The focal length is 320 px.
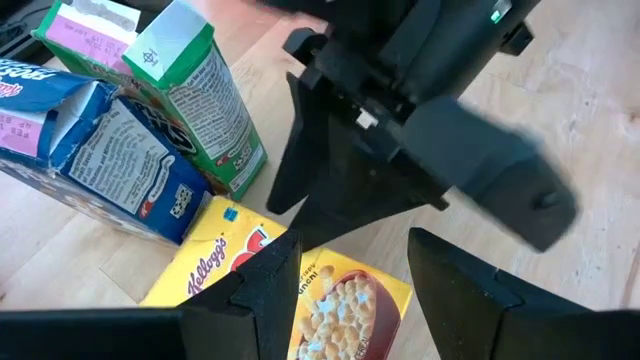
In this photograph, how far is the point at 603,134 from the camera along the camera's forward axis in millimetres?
232

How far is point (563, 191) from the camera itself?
84 mm

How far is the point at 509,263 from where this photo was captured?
0.197m

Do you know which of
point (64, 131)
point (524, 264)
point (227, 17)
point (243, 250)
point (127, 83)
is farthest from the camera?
point (227, 17)

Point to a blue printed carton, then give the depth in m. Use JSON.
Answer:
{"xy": [110, 159], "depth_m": 0.134}

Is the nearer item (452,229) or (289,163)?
(289,163)

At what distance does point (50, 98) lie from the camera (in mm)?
115

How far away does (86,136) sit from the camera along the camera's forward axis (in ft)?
0.399

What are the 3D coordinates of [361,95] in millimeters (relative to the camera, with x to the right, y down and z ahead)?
(16, -37, 136)

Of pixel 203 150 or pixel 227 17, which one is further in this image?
pixel 227 17

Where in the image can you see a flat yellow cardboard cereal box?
(304,290)

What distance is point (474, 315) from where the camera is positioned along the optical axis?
0.067 m

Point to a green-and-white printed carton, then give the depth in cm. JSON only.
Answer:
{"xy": [200, 100], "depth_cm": 15.1}

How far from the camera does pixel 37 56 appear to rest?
30.4 cm

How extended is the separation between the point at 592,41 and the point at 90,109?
1.195 ft

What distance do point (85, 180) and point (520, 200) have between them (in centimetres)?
15.0

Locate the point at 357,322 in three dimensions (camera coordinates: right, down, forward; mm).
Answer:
(16, 64, 149)

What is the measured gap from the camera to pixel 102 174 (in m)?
0.132

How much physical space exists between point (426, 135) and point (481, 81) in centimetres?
21.9

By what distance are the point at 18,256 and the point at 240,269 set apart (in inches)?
9.39
